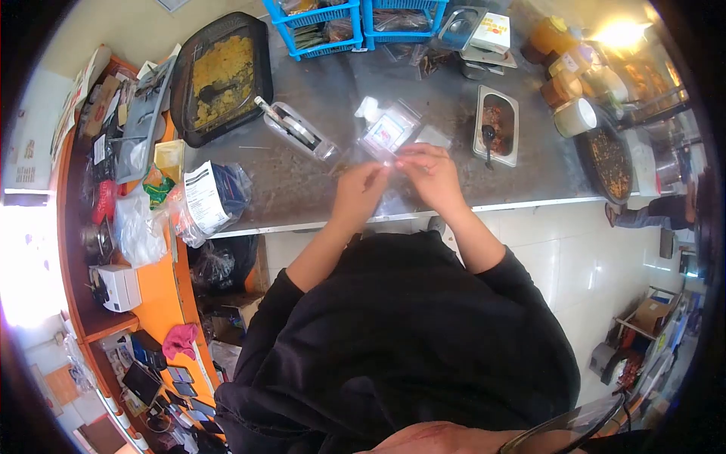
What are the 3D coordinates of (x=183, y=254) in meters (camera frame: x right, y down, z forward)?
(-0.596, 0.102, 0.633)

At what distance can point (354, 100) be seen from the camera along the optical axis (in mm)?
527

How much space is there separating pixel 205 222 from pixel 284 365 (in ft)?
1.19

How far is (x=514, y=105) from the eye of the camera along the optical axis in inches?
15.57

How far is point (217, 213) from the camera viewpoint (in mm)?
422

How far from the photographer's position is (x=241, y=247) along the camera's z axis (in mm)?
1218

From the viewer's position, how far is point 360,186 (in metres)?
0.35

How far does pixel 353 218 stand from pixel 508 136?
1.461 ft

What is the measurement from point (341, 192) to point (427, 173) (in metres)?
0.14

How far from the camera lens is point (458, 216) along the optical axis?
325 millimetres

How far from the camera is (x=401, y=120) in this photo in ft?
1.64

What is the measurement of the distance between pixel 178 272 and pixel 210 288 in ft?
1.95

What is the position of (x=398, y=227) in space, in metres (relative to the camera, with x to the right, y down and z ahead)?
(0.232, 0.015, 1.343)

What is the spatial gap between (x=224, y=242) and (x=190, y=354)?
677 mm

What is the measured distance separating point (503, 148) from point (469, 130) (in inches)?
3.78

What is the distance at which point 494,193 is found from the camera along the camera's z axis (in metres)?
0.51

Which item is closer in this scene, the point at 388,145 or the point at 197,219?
the point at 197,219

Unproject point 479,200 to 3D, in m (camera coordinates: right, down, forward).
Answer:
(0.294, -0.061, 0.511)

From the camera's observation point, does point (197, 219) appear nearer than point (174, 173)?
Yes

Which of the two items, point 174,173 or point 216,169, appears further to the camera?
point 174,173

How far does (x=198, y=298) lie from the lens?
1049mm
